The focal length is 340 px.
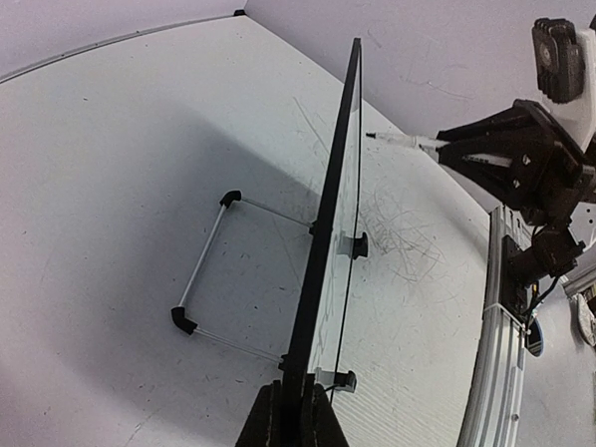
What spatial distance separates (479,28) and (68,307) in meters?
0.741

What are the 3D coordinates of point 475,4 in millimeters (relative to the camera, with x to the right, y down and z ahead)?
(333, -407, 483)

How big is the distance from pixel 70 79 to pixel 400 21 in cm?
58.8

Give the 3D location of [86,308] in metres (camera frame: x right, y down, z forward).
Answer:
(-0.170, 0.069, 0.231)

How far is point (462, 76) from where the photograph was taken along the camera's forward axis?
0.574 m

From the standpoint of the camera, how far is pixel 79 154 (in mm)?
301

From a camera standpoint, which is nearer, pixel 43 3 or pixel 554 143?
pixel 554 143

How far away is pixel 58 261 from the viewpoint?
0.238m

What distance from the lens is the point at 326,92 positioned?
24.00 inches

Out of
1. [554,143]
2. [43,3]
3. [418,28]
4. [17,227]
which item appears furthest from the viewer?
[418,28]

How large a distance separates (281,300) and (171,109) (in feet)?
0.905

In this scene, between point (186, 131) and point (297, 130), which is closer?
point (186, 131)

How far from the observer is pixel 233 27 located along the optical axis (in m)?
0.613

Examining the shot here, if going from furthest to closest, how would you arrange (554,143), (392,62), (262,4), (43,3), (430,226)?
1. (262,4)
2. (392,62)
3. (430,226)
4. (43,3)
5. (554,143)

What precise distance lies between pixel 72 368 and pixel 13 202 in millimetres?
165

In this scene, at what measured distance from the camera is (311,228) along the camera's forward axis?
1.255 feet

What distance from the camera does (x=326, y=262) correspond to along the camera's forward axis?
0.339 ft

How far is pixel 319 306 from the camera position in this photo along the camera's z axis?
0.308 feet

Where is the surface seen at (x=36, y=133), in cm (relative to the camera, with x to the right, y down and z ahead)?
(-28.6, -9.9, 28.7)

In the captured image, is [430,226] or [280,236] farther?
[430,226]

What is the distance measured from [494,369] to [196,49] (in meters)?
0.678

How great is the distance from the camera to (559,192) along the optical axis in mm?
186

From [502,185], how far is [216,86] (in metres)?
0.410
